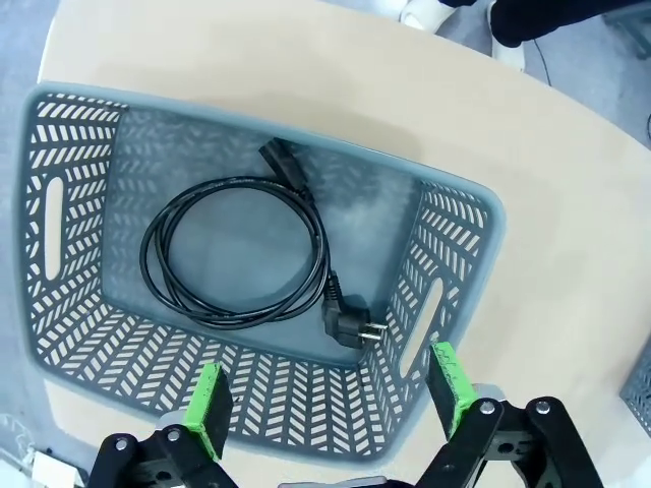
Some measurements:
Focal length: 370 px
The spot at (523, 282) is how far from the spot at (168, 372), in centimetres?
Around 35.1 centimetres, point to point.
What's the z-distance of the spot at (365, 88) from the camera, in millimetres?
284 millimetres from the camera.
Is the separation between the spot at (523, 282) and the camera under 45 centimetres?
Yes
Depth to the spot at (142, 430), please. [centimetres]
Around 39.9 centimetres.
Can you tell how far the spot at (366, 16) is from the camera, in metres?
0.264 metres, roughly.
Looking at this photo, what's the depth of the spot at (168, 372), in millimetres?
284 millimetres from the camera.
